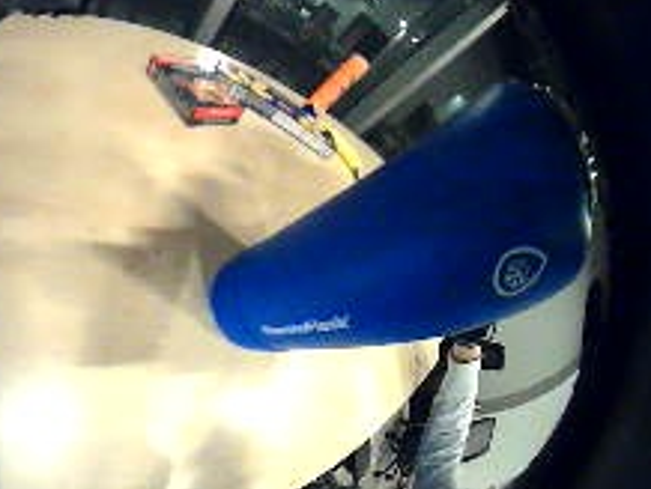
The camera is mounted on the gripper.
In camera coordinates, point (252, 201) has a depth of 26.4 centimeters.
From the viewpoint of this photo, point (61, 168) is 10.5 centimeters away.
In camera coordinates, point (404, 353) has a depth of 43.0 centimeters.
